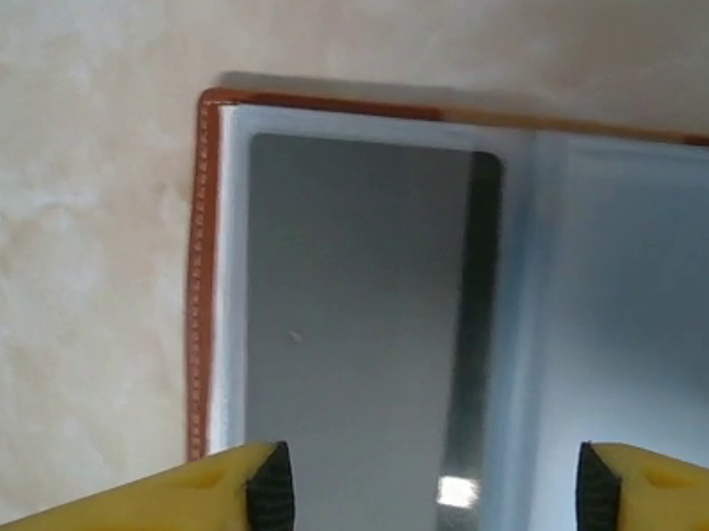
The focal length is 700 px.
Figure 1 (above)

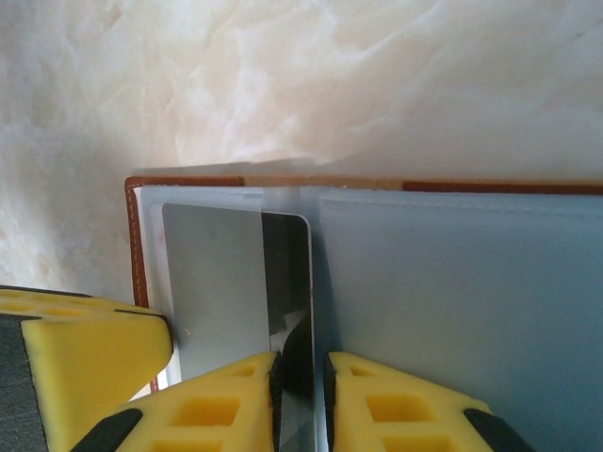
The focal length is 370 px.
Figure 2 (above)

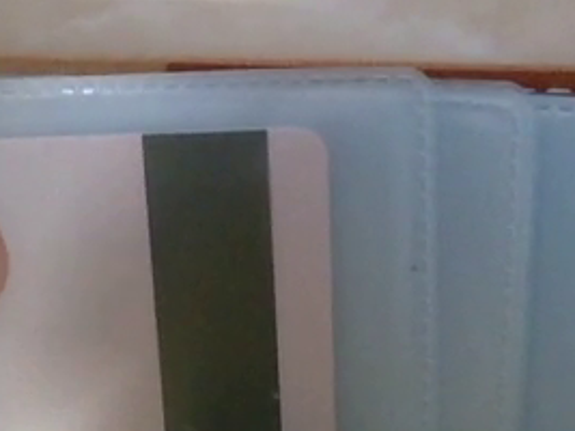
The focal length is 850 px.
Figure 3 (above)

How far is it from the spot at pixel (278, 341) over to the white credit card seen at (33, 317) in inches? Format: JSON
{"result_in": 1.0}
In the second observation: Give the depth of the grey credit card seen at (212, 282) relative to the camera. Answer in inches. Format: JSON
{"result_in": 4.5}
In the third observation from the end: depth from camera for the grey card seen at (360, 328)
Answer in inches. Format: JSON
{"result_in": 5.4}
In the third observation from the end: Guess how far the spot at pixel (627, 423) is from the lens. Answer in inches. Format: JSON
{"result_in": 4.4}
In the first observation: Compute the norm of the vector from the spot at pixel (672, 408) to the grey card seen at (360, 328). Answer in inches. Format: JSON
{"result_in": 2.3}
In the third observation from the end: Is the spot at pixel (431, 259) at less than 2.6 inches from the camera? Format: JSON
{"result": false}
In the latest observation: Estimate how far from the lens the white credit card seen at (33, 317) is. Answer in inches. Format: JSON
{"result_in": 3.5}
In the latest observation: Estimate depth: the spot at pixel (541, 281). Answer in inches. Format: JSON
{"result_in": 3.3}
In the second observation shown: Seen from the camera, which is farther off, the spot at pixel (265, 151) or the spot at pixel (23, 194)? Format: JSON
{"result": "spot at pixel (23, 194)"}
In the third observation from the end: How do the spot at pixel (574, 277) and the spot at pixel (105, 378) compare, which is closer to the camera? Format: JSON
{"result": "spot at pixel (574, 277)"}
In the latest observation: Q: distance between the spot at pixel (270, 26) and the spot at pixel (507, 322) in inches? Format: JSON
{"result_in": 1.5}
